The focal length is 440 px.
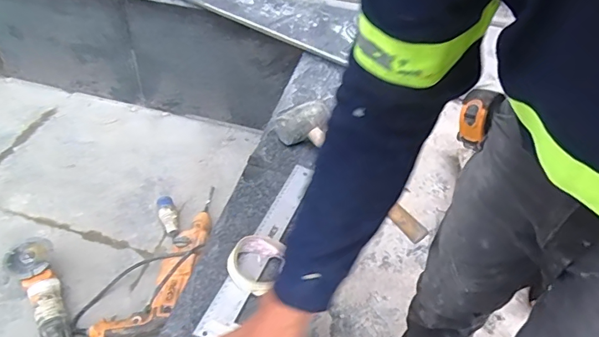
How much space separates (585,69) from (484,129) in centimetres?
41.0

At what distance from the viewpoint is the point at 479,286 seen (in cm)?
69.4

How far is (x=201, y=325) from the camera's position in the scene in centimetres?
56.7

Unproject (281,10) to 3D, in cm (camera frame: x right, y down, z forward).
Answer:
(-5.2, -44.9, 125.5)

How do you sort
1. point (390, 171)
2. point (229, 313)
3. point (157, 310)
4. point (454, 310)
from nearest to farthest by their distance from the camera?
point (390, 171)
point (229, 313)
point (454, 310)
point (157, 310)

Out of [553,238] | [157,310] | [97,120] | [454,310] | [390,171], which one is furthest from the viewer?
[97,120]

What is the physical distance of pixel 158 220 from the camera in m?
1.22

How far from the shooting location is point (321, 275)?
1.276ft

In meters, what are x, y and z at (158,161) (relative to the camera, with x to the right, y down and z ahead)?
(-0.452, -0.023, 1.397)

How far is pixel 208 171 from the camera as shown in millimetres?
1388

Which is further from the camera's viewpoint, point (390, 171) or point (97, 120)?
point (97, 120)

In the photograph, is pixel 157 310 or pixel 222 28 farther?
pixel 222 28

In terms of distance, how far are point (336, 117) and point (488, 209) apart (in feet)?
1.08

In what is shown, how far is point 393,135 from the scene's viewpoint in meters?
0.38

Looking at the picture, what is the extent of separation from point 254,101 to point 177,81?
0.27 meters

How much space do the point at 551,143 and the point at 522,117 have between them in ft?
0.09

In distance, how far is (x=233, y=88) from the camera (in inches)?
56.40

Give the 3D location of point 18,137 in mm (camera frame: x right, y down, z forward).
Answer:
(-943, -104, 1443)

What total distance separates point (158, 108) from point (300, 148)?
907mm

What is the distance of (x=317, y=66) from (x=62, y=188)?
0.83m

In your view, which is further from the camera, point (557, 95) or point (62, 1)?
point (62, 1)

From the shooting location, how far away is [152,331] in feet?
3.05

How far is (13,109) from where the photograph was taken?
1.56 metres
